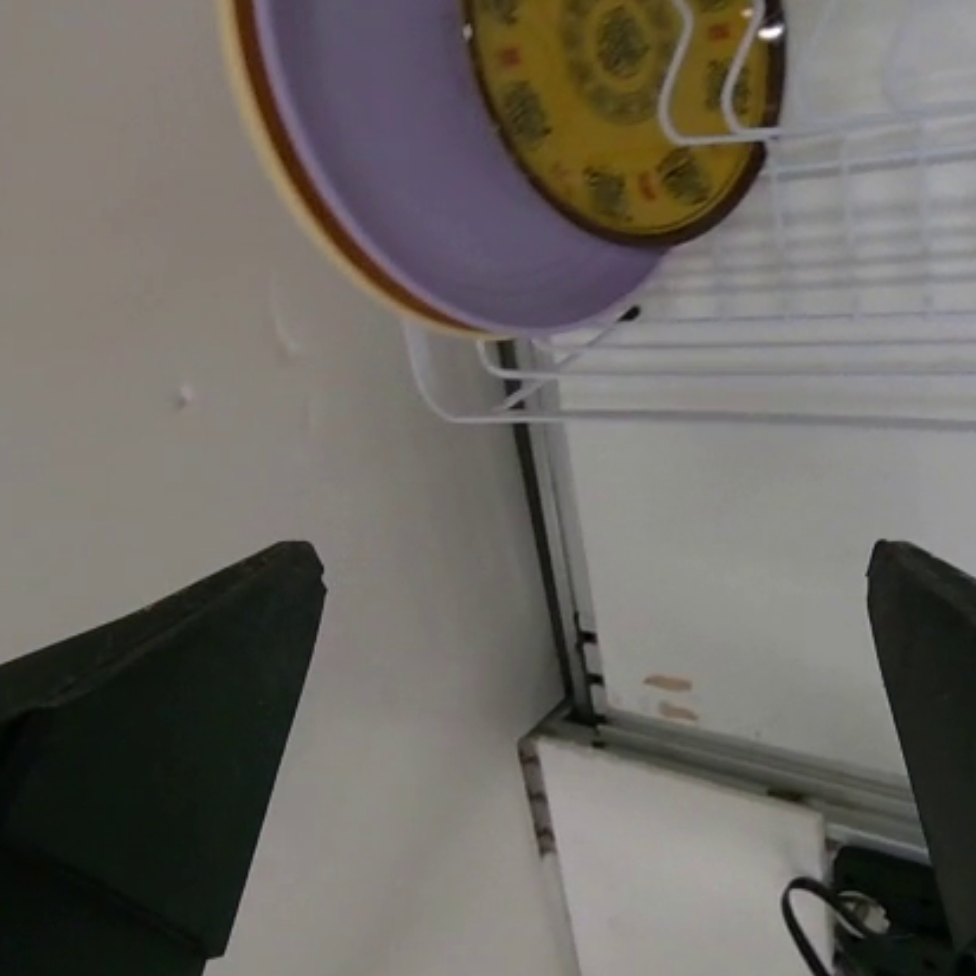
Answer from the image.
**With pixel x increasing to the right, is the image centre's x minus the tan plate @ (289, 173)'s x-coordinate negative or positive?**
Positive.

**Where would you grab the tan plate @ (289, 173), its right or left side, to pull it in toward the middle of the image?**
Right.

